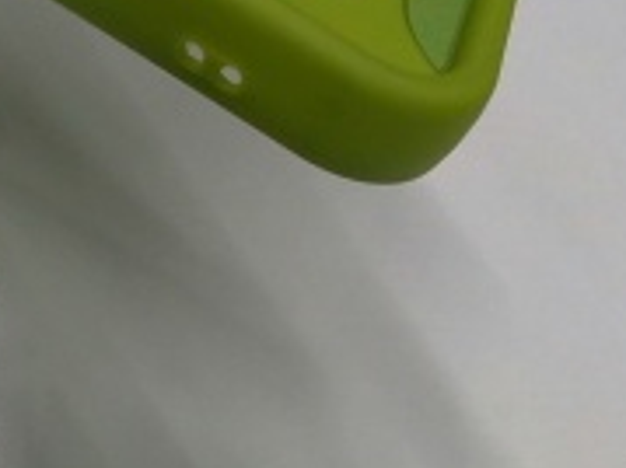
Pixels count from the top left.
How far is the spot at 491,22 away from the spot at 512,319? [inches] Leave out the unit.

4.4

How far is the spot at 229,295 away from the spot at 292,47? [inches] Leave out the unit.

3.5

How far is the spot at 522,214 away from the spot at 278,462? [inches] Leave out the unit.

4.3

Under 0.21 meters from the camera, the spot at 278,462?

yes

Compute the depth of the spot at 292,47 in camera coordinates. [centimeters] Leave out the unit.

7.7

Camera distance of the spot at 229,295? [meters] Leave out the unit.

0.158

